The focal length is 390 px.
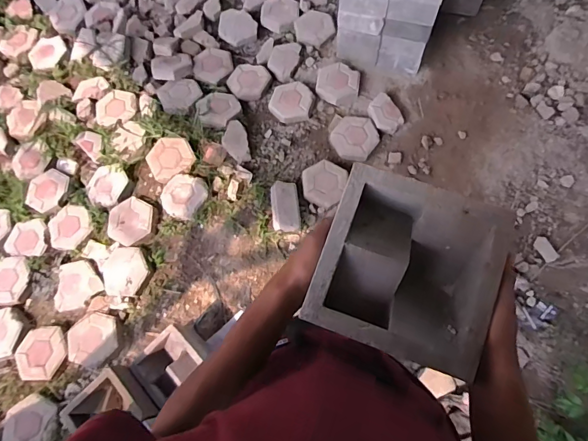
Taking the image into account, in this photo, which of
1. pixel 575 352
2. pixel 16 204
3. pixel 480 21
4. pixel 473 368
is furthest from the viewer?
pixel 480 21

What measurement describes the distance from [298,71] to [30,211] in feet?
4.568

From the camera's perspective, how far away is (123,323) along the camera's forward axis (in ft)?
5.067

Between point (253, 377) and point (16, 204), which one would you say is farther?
point (16, 204)

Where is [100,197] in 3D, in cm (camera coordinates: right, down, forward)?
(-84.1, -10.1, 170.1)

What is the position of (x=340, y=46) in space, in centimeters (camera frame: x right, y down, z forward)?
(22.3, -83.0, 186.9)

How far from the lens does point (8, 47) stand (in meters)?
2.117

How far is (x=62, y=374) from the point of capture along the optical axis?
4.843ft

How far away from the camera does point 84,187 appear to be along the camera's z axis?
5.815 feet

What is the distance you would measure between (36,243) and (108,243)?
303 mm

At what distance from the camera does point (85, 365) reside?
1.476 m

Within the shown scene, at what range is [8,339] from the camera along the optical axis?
1.540 meters

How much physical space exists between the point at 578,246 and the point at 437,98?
2.886 feet

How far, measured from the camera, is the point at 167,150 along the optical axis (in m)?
1.727

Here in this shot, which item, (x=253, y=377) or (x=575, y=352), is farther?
(x=575, y=352)

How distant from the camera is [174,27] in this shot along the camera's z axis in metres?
2.056

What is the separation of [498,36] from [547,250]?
1.099 metres

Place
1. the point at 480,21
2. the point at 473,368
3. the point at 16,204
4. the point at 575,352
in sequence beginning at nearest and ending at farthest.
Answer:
the point at 473,368
the point at 575,352
the point at 16,204
the point at 480,21

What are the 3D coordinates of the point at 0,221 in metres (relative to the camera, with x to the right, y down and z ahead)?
(-1.284, 0.005, 1.709)

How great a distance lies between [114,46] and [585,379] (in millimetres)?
2394

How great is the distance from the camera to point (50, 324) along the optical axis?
5.017 ft

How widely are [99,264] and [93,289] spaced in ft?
0.354

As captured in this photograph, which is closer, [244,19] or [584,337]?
[584,337]
